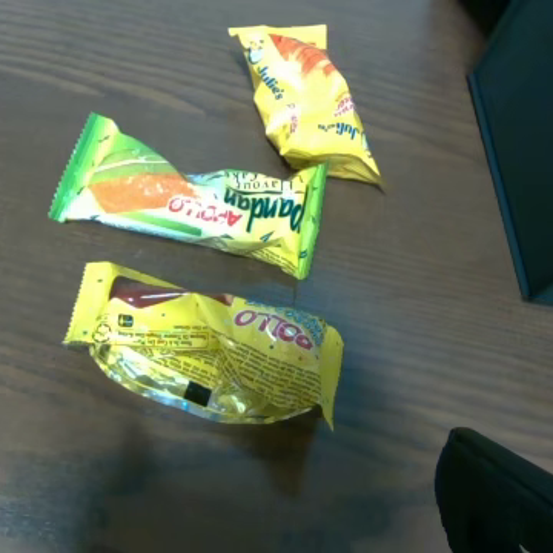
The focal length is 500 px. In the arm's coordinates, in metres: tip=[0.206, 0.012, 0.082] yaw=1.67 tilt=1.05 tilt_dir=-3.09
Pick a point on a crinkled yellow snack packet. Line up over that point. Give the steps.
Crinkled yellow snack packet: pixel (231, 358)
Spot straight below the gripper: (175, 523)
Offset right in the picture ≈ 0.017 m
Offset up in the picture ≈ 0.053 m
Picture right, in the arm's axes = (cos(yaw), sin(yaw)) = (cos(1.67), sin(1.67)) = (-0.099, 0.995)
Picture up, in the arm's axes = (-sin(yaw), cos(yaw)) = (-0.995, -0.099)
Move = offset right · picture right + offset up · picture up = 0.017 · (-0.099, 0.995) + 0.053 · (-0.995, -0.099) = (-0.054, 0.012) m
Target = tip + move = (0.206, 0.012) + (-0.054, 0.012) = (0.152, 0.024) m
Distance to move = √((-0.054)² + 0.012²) = 0.055 m
Lined up to begin with (within 0.02 m)? 0.055 ≥ 0.02, so no
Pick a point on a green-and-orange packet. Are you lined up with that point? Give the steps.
Green-and-orange packet: pixel (241, 212)
Spot straight below the gripper: (175, 523)
Offset right in the picture ≈ 0.022 m
Offset up in the picture ≈ 0.123 m
Picture right, in the arm's axes = (cos(yaw), sin(yaw)) = (cos(1.67), sin(1.67)) = (-0.099, 0.995)
Picture up, in the arm's axes = (-sin(yaw), cos(yaw)) = (-0.995, -0.099)
Move = offset right · picture right + offset up · picture up = 0.022 · (-0.099, 0.995) + 0.123 · (-0.995, -0.099) = (-0.125, 0.010) m
Target = tip + move = (0.206, 0.012) + (-0.125, 0.010) = (0.081, 0.022) m
Distance to move = √((-0.125)² + 0.010²) = 0.125 m
Lined up (within 0.02 m)? 0.125 ≥ 0.02, so no
